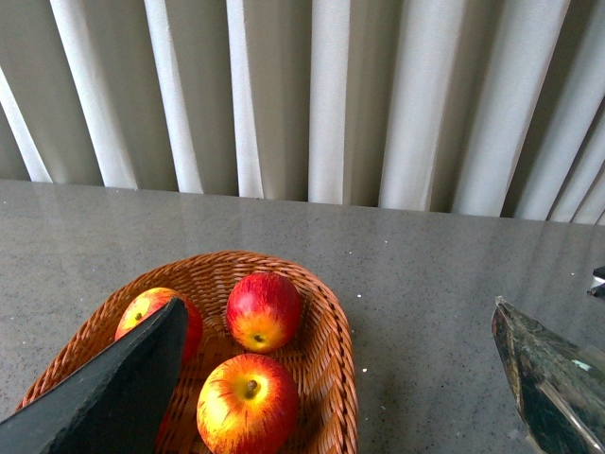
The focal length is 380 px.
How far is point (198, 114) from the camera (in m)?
0.620
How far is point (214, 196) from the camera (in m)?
0.710
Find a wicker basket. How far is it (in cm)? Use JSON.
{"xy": [318, 358], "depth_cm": 33.5}
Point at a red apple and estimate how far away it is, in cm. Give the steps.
Location: (249, 396)
Opposite edges: (198, 403), (298, 403)
Apparent size = 298 - 198 = 100 px
Actual size ≈ 6.9 cm
Depth = focal length · actual size / apparent size = 380 · 6.9 / 100 = 26.2 cm
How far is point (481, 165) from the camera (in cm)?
61.5
